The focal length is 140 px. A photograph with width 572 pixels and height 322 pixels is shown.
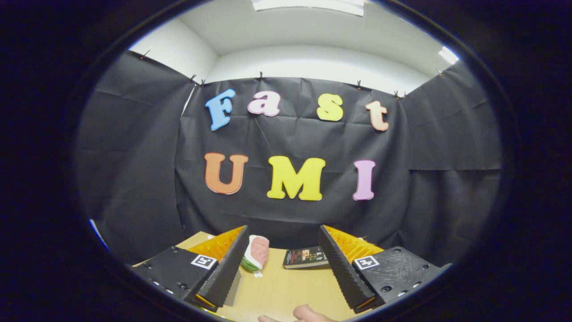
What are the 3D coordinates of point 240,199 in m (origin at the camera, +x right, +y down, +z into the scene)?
(-0.334, 0.279, 0.897)

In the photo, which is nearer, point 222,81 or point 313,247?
point 313,247

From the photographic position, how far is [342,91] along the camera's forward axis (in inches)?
37.91

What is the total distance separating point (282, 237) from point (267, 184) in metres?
0.430

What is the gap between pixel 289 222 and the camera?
86.1 centimetres

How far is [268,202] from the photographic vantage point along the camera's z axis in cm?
89.4

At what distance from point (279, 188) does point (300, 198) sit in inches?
6.03

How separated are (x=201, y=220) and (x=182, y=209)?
19.7 centimetres

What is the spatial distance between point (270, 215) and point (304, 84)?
113.2 cm

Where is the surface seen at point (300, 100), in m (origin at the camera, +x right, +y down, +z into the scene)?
(0.076, -0.528, 0.962)

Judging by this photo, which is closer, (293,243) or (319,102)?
(293,243)

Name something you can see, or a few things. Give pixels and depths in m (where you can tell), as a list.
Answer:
- black cloth wall (290, 147): 0.924 m
- table (286, 290)
- dark book (306, 257): 0.570 m
- shoe (257, 253): 0.540 m

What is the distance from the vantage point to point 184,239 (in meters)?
0.792

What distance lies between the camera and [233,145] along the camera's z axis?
94.4cm

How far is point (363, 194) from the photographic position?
856 millimetres

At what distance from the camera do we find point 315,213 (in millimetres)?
862

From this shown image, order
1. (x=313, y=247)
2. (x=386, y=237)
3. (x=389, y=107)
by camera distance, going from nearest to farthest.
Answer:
(x=313, y=247)
(x=386, y=237)
(x=389, y=107)

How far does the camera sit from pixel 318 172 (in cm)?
90.3
